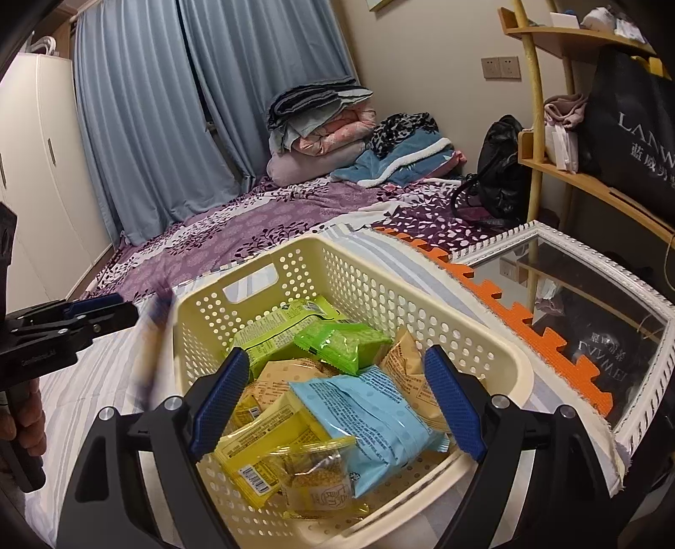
Estimate the camera's range to the surface at (249, 132). -> 136.2 cm
What is the distance between the camera and the surface at (129, 266)? -> 105.0 cm
The surface at (420, 141) is it farther from camera than the surface at (214, 402)? (yes/no) -> yes
Along the viewing direction, how far away is the surface at (142, 206)? -> 123.7 cm
